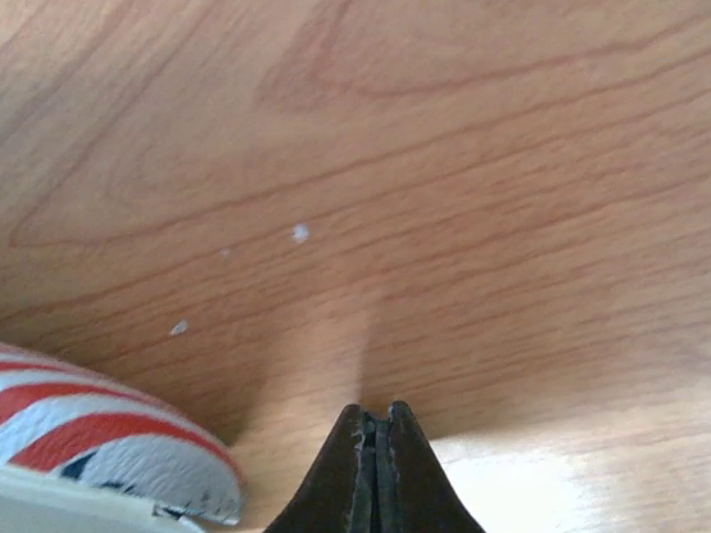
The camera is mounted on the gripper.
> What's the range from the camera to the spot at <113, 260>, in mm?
Roughly 108 millimeters
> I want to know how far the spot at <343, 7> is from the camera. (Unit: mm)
Roughly 82 millimeters
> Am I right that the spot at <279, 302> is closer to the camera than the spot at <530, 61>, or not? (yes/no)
No
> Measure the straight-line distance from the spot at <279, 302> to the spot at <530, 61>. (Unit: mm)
Roughly 62 millimeters
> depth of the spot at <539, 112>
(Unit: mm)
Roughly 78 millimeters
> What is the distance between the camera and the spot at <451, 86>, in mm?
Roughly 81 millimeters
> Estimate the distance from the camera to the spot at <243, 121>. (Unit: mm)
Roughly 92 millimeters
